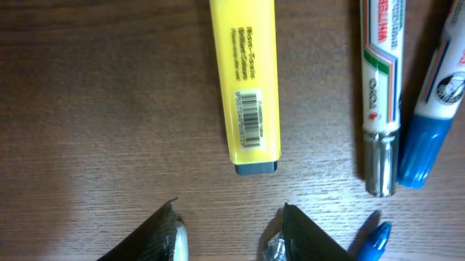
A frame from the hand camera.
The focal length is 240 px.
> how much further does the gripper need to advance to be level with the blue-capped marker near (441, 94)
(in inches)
1.1 inches from the fingertips.
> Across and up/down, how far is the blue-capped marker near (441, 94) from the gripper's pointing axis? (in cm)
It's 9.3 centimetres to the right and 4.2 centimetres up.
